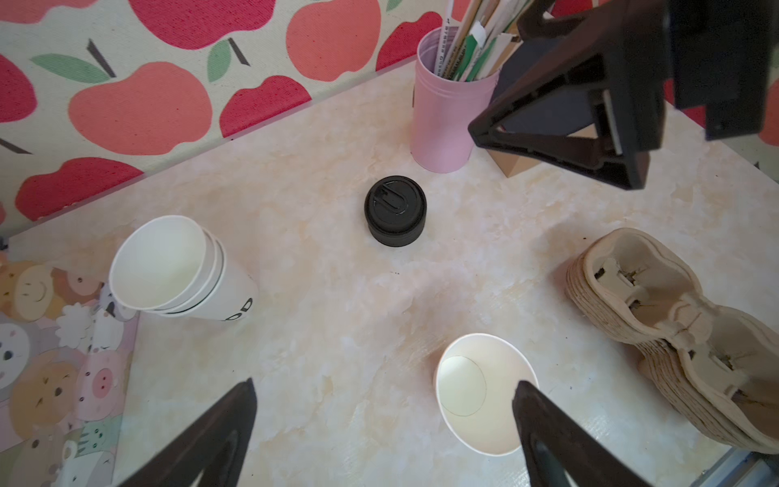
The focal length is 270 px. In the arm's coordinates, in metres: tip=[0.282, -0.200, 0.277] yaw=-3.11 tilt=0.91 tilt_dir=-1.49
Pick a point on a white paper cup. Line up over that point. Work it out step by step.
White paper cup: at (480, 392)
Where the gripper would land: (393, 382)
Error right in the image ≈ 0.105 m
Error up in the image ≈ -0.010 m
Image right, in the arm's axes = (cos(yaw), sin(yaw)) = (cos(-3.11), sin(-3.11)) = (-1.000, -0.032)
Image up, in the arm's axes = (-sin(yaw), cos(yaw)) = (0.032, -1.000)
Move = error right · image right + error up · image up = 0.105 · (-1.000, -0.032) + (-0.010) · (0.032, -1.000) = (-0.105, 0.007) m
Target = tip + move = (0.282, -0.200) + (-0.105, 0.007) = (0.177, -0.193) m
Length of the move = √((-0.105)² + 0.007²) = 0.105 m
Lined up before the move (within 0.02 m)? 0.105 ≥ 0.02, so no
